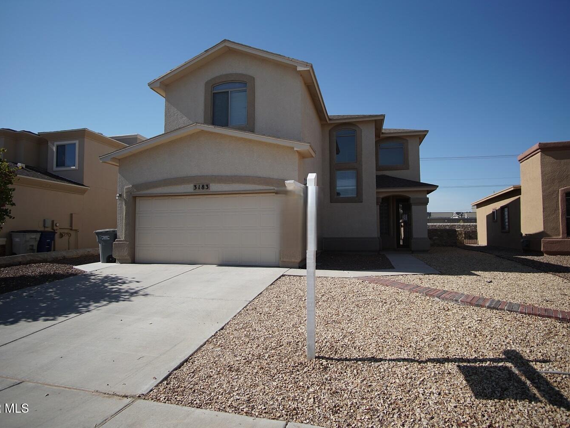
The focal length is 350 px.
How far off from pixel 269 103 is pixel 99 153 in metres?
11.1

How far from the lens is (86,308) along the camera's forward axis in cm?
624

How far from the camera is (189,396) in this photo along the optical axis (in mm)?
3395

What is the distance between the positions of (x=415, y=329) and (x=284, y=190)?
266 centimetres

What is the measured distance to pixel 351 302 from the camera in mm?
6212

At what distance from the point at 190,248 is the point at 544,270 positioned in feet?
34.5

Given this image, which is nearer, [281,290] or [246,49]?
[281,290]

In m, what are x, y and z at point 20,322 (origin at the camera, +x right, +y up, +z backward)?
(-4.25, -1.75, -5.52)

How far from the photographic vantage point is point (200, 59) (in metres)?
12.8

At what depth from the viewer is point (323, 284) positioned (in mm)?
7788

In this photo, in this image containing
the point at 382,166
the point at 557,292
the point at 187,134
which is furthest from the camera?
the point at 382,166

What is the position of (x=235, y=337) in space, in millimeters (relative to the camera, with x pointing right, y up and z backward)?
(-670, -1677, -4731)

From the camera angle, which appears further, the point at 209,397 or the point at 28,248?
the point at 28,248

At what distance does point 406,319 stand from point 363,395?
225cm

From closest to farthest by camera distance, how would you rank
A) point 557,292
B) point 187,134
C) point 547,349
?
point 547,349, point 557,292, point 187,134

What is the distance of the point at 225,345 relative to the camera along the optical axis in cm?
449

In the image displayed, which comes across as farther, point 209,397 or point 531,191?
point 531,191

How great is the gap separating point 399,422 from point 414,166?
16.7 meters

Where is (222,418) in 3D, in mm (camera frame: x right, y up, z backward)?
(-543, -1786, -3041)

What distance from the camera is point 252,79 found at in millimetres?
12494

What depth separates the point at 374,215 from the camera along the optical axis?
15.1m

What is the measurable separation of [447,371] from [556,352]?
1464 millimetres

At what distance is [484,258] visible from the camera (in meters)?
13.3
